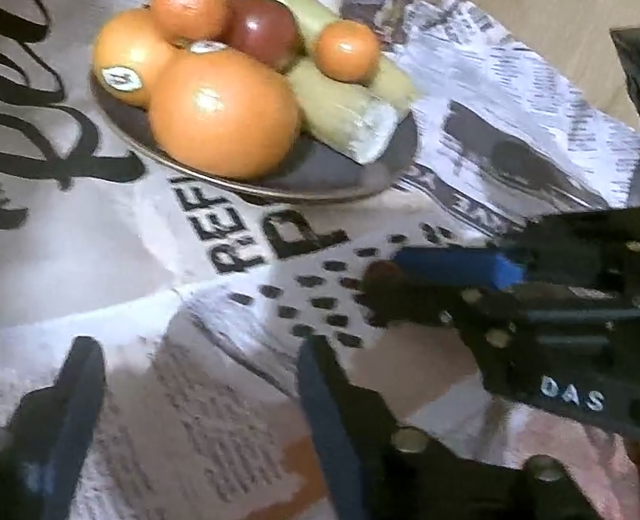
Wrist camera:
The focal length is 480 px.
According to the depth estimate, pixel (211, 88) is 0.172 m from the camera.
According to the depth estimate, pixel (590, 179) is 0.387 m from the camera.
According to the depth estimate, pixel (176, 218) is 0.206 m from the camera.
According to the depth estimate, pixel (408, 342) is 0.199 m from the camera.
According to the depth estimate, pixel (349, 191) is 0.221 m from the camera.
